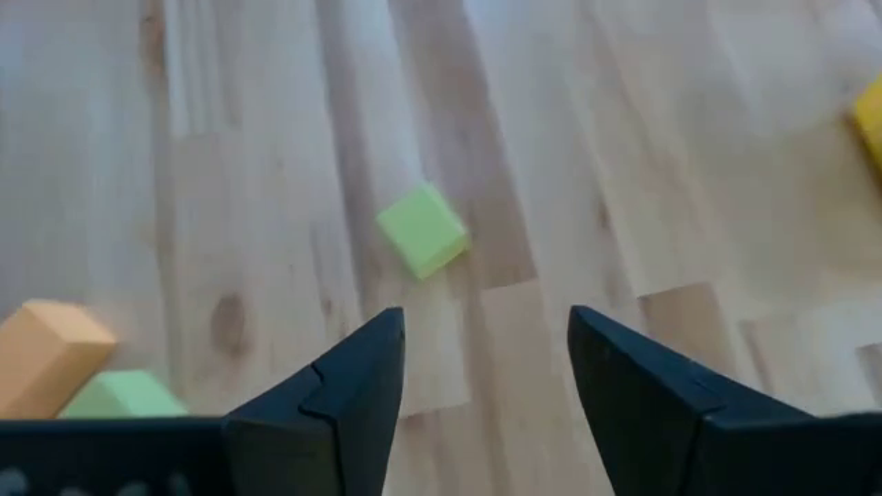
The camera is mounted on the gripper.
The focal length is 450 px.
In gripper-forward terms, how far away is the orange foam bar seen at (57,343) from the tips?

2.7 inches

How far in front of the tool tip does the small light-green foam cube seen at (421,225) sit along the tool axis, ignoring sideways offset?

3.7 inches

With respect to the gripper, is the small light-green foam cube seen at (421,225) located on the left or on the right?

left

what's the in-plane offset to the orange foam bar seen at (57,343) from the tool tip's line

left: 7.1 inches; down: 1.9 inches

